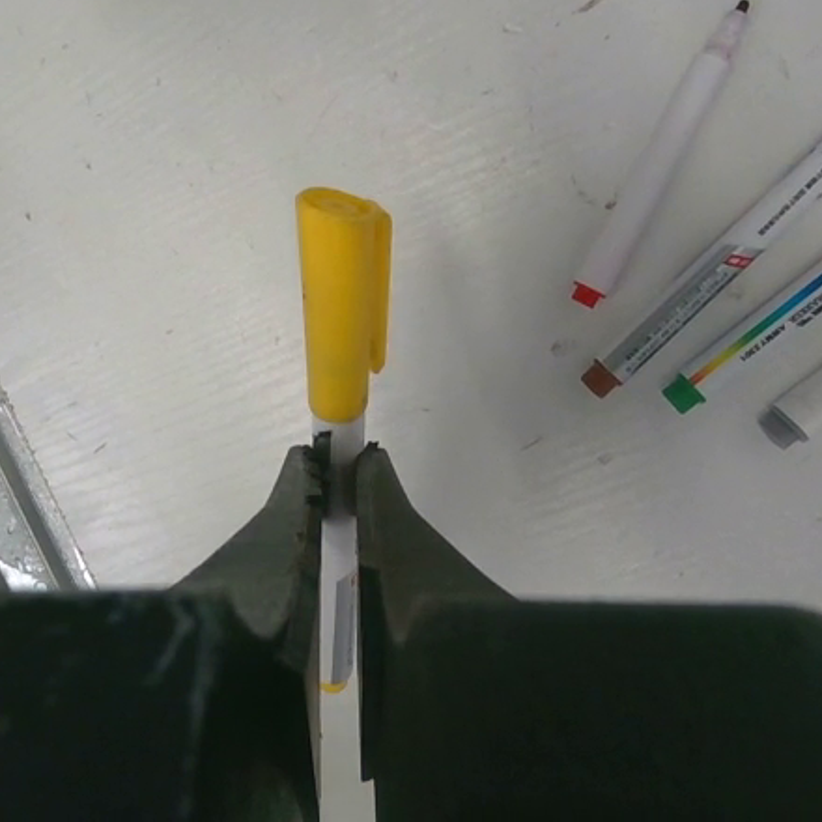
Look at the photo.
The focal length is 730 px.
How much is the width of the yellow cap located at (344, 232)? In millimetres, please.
14 mm

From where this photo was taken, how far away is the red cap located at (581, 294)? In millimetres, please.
205 mm

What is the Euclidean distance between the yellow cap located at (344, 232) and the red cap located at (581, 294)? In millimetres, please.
119 mm

